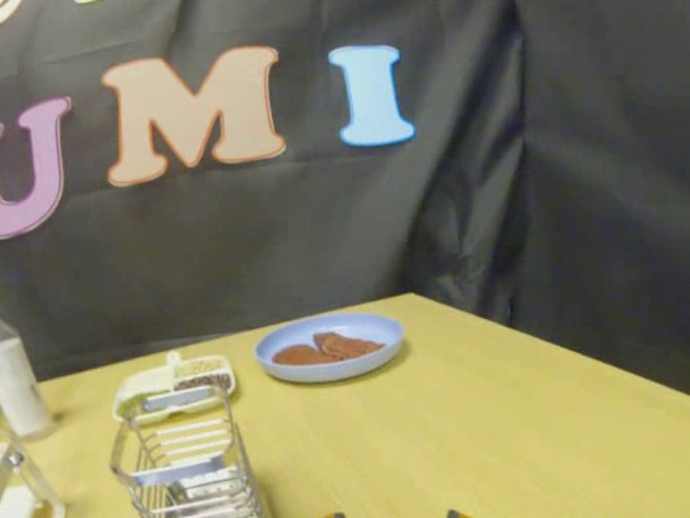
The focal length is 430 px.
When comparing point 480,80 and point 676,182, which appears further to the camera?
point 480,80

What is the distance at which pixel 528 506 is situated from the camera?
8.83 inches

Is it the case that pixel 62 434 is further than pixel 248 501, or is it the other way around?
pixel 62 434

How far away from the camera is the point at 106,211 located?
757 millimetres

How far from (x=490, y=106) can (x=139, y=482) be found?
110.0cm

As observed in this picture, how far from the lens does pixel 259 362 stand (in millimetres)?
522

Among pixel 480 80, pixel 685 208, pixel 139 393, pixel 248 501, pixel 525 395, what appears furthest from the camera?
pixel 480 80

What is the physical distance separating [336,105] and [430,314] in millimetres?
560

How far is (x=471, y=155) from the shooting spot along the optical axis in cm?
98.3

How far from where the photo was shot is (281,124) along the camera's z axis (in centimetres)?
85.6

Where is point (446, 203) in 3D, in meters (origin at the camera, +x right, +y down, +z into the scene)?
(0.228, -0.154, 0.972)

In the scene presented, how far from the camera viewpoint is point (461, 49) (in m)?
0.943

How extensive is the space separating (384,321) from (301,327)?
0.442 ft

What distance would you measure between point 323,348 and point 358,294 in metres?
0.353

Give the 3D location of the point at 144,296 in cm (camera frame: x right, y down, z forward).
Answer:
(-40.7, 6.5, 80.0)

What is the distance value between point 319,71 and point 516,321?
85.7 cm

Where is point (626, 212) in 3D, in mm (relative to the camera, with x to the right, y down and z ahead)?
(585, -149, 772)

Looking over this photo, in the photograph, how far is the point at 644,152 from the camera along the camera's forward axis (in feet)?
2.366

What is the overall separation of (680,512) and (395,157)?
2.924 feet

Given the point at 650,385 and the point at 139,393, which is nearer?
the point at 650,385

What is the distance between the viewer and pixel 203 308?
33.14 inches

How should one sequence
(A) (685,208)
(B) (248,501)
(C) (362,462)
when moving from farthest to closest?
1. (A) (685,208)
2. (C) (362,462)
3. (B) (248,501)

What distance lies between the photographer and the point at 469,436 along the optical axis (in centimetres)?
32.7
